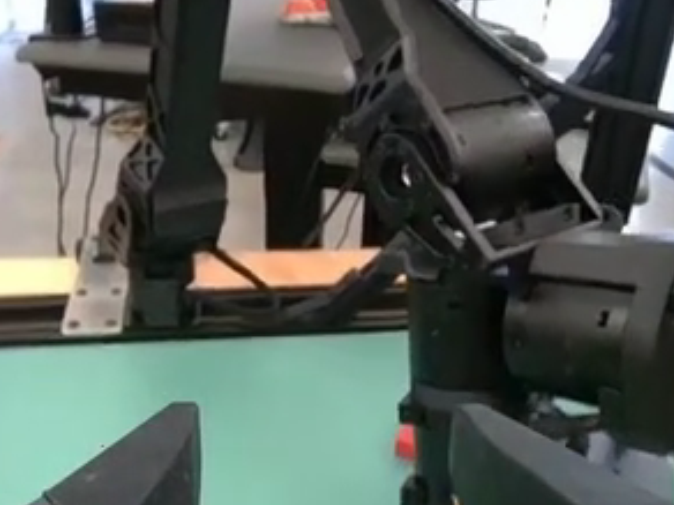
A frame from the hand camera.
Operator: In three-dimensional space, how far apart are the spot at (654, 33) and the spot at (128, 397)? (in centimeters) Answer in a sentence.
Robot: It comes to 47.9 cm.
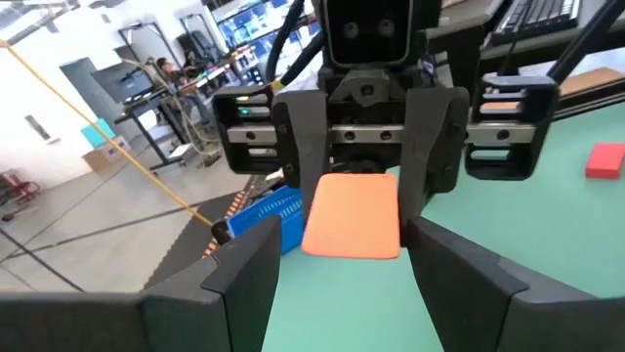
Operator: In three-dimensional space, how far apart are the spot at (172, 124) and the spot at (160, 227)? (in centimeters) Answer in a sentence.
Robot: It comes to 197.5 cm.
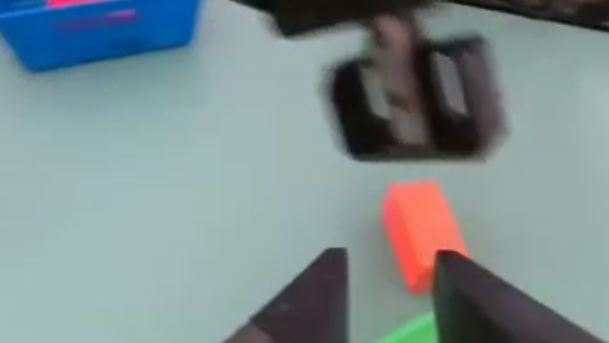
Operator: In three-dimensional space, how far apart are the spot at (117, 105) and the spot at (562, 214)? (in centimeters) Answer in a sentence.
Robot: It comes to 32.0 cm.
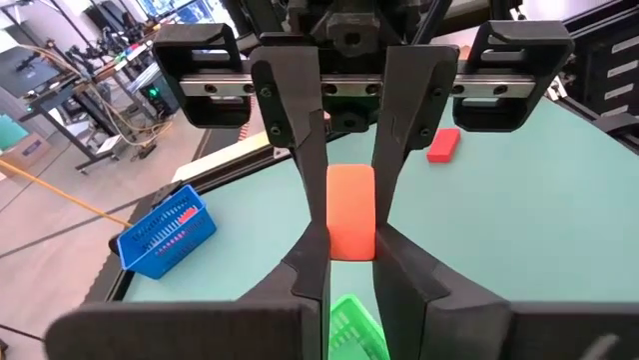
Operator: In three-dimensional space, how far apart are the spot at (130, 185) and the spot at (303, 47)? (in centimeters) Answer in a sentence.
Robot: It comes to 356.1 cm.
